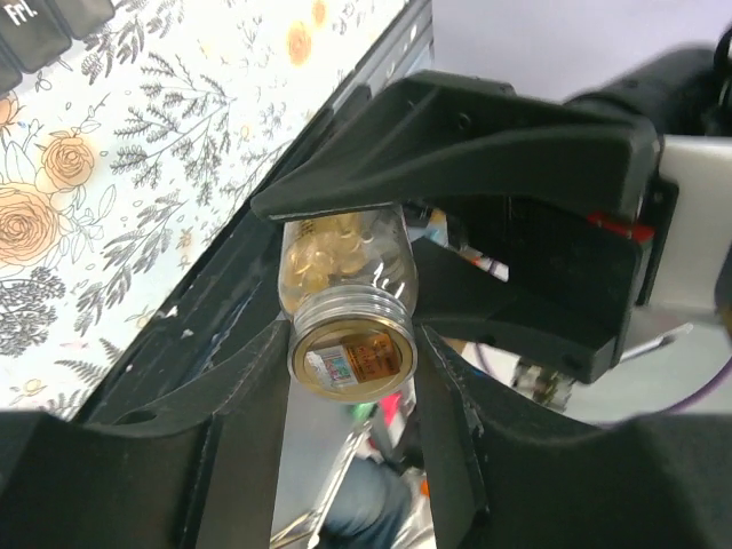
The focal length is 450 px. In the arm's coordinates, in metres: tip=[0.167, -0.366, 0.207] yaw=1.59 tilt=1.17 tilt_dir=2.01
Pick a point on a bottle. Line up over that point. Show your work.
Bottle: at (347, 280)
Where the gripper would land: (15, 238)
Gap right in the picture ~ 0.001 m
Gap up in the picture ~ 0.019 m, ignoring height (the point only appears below the landing spot because of the viewpoint)
Picture right, in the arm's axes = (cos(yaw), sin(yaw)) = (cos(1.59), sin(1.59)) = (-0.019, 1.000)
Picture up, in the arm's axes = (-sin(yaw), cos(yaw)) = (-1.000, -0.019)
Move = gap right * picture right + gap up * picture up = 0.001 * (-0.019, 1.000) + 0.019 * (-1.000, -0.019) = (-0.019, 0.001) m
Goal = tip + move = (0.167, -0.366) + (-0.019, 0.001) = (0.148, -0.365) m
Length of the move = sqrt((-0.019)**2 + 0.001**2) = 0.019 m
Lined up before moving (within 0.02 m)? 0.019 < 0.02, so yes
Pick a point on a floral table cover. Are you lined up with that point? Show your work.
Floral table cover: at (138, 140)
Where the gripper would land: (15, 238)
Gap right in the picture ~ 0.081 m
Gap up in the picture ~ 0.033 m
Picture right, in the arm's axes = (cos(yaw), sin(yaw)) = (cos(1.59), sin(1.59)) = (-0.019, 1.000)
Picture up, in the arm's axes = (-sin(yaw), cos(yaw)) = (-1.000, -0.019)
Move = gap right * picture right + gap up * picture up = 0.081 * (-0.019, 1.000) + 0.033 * (-1.000, -0.019) = (-0.035, 0.080) m
Goal = tip + move = (0.167, -0.366) + (-0.035, 0.080) = (0.132, -0.286) m
Length of the move = sqrt((-0.035)**2 + 0.080**2) = 0.087 m
Lined up (within 0.02 m)? 0.087 >= 0.02, so no
